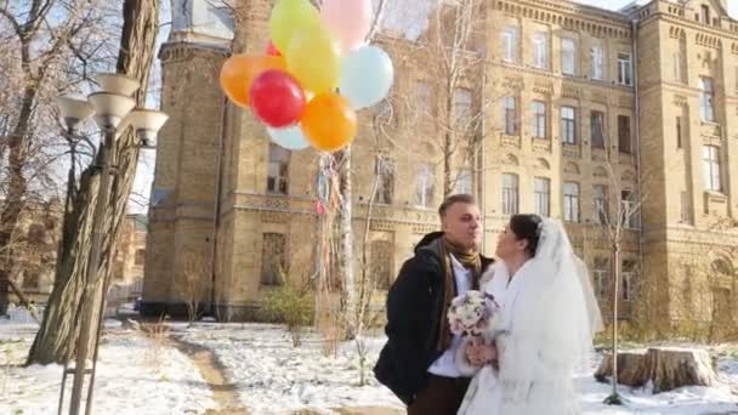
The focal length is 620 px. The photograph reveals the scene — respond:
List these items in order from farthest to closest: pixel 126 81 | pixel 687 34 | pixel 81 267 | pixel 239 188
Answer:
1. pixel 687 34
2. pixel 239 188
3. pixel 81 267
4. pixel 126 81

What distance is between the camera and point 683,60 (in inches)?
1187

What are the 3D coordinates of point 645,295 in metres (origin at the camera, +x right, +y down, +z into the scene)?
(7.40, 2.36, 16.56)

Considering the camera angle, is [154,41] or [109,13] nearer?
[154,41]

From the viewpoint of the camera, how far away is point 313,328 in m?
15.0

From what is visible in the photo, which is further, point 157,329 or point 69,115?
point 157,329

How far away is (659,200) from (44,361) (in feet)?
88.2

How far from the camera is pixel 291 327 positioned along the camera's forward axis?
14.9m

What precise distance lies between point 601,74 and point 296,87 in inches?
1138

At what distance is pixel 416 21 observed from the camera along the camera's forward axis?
19438 millimetres

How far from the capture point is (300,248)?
78.5 feet

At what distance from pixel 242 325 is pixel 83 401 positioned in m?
13.7

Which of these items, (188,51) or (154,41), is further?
(188,51)

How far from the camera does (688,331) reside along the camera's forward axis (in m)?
15.9

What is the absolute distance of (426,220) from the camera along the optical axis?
86.0ft

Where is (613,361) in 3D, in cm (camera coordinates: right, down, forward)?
(348, 218, 878)

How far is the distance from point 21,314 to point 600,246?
2644 centimetres

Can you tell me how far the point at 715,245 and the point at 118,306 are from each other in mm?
31246

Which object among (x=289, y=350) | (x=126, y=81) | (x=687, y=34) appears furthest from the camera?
(x=687, y=34)

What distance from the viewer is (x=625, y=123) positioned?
3069 cm

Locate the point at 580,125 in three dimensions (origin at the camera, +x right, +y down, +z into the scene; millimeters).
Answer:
(10186, -3940, 29719)

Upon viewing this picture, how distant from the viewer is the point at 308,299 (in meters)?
15.7

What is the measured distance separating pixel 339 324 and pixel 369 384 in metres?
3.65
